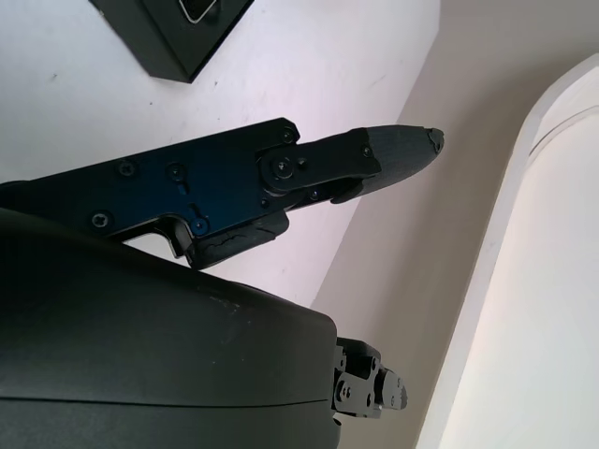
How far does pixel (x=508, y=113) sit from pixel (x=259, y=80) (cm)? It comes to 95.7 centimeters.
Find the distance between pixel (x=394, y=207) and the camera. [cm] I'd say 98.5 centimeters.
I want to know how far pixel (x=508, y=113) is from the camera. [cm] Depth: 104.6 centimeters.
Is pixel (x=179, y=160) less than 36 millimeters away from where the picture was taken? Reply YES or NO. NO
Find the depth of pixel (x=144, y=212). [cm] I'd say 7.5 centimeters.
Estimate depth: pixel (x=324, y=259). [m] About 0.693 meters from the camera.
